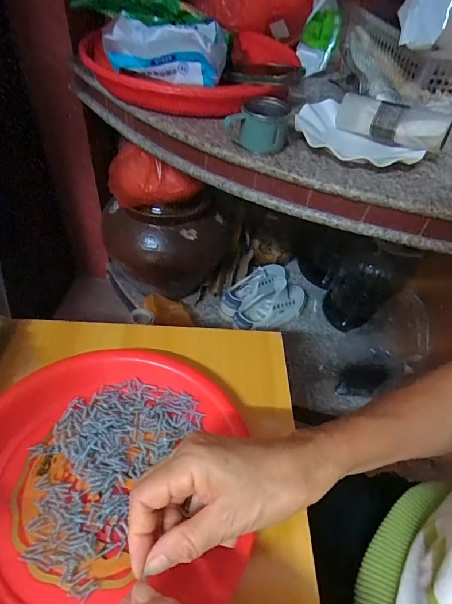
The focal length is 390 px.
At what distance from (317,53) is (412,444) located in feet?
2.270

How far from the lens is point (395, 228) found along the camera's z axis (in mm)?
511

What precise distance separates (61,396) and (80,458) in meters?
0.063

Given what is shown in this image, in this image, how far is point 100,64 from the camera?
54.9cm

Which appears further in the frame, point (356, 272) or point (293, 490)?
point (356, 272)

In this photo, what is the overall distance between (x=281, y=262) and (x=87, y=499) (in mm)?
891

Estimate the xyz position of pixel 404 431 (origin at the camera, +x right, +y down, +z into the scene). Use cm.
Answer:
(13.5, 9.8, 29.4)

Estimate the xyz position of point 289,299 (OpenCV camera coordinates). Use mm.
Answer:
(159, -6, 979)

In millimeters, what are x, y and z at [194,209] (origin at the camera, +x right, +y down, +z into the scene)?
(-66, -194, 815)

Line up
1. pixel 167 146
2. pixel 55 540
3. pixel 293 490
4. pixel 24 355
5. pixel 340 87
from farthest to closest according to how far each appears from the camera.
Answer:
1. pixel 340 87
2. pixel 167 146
3. pixel 24 355
4. pixel 55 540
5. pixel 293 490

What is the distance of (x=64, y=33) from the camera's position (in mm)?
683

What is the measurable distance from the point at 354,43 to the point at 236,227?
0.473 m

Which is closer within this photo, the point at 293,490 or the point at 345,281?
the point at 293,490

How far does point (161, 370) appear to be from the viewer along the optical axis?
371 millimetres

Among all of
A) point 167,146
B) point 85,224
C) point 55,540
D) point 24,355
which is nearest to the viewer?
point 55,540

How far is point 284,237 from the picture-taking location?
1048 mm

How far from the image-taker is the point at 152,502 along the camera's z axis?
23.9cm

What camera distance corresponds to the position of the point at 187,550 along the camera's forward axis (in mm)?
229

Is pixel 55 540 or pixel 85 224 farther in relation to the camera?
pixel 85 224

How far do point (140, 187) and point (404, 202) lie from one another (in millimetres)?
490

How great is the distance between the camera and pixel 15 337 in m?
0.389

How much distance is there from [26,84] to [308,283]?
2.714ft

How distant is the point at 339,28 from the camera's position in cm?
66.0
